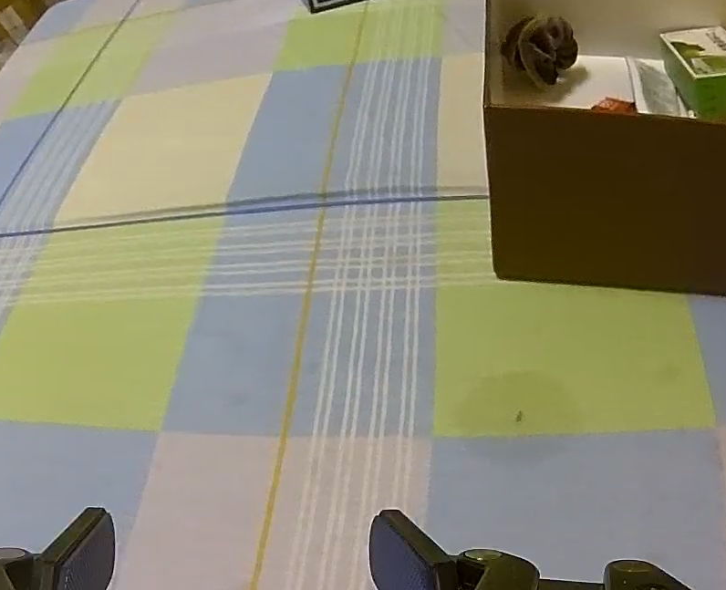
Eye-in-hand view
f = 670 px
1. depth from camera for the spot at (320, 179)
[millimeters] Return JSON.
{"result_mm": 473}
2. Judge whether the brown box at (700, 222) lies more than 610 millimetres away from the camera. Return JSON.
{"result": false}
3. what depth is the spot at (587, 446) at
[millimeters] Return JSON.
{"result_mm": 315}
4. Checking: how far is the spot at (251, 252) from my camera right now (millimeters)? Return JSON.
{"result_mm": 439}
